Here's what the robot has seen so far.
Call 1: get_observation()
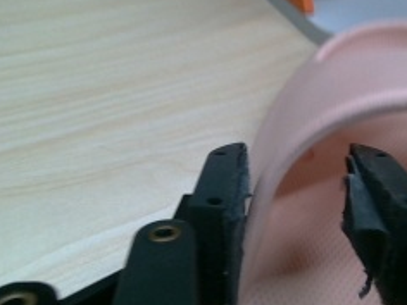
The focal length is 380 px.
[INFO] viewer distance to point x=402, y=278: 0.067 m
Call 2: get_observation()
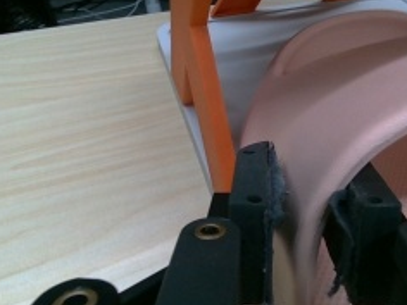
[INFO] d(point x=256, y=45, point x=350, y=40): 0.102 m
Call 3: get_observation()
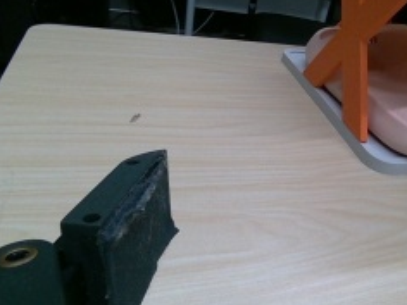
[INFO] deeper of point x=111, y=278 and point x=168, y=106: point x=168, y=106
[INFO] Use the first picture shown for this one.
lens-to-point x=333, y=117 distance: 0.087 m
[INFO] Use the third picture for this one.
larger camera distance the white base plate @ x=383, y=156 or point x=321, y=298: the white base plate @ x=383, y=156
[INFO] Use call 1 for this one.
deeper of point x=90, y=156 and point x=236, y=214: point x=90, y=156
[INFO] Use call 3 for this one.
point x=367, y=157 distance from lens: 0.306 m
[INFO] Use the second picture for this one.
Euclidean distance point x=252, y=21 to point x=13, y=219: 0.226 m
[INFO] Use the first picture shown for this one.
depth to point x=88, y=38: 0.248 m
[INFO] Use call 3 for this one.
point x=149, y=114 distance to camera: 0.342 m
